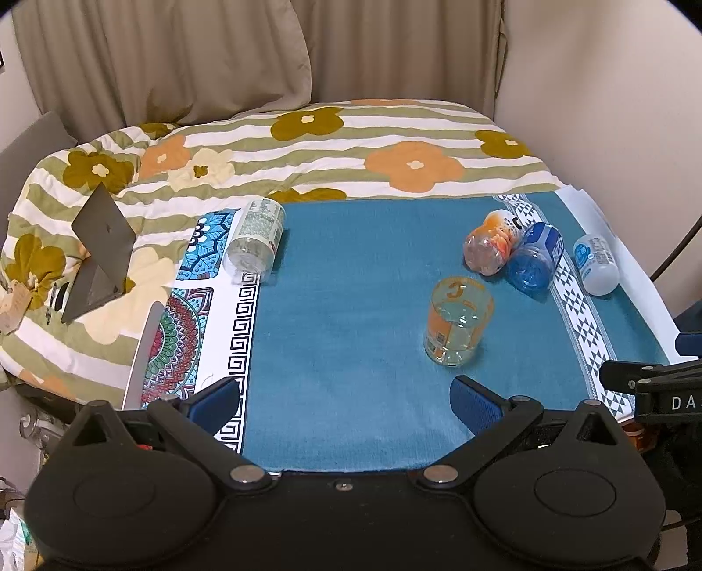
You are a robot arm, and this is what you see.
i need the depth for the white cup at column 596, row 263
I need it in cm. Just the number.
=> 34.1
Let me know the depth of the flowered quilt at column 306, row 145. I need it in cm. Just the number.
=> 95.4
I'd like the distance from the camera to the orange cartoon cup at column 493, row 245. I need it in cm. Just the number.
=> 35.6
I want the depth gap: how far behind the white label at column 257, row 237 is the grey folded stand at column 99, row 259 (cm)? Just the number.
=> 21.2
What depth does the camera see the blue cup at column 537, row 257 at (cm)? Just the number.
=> 34.0
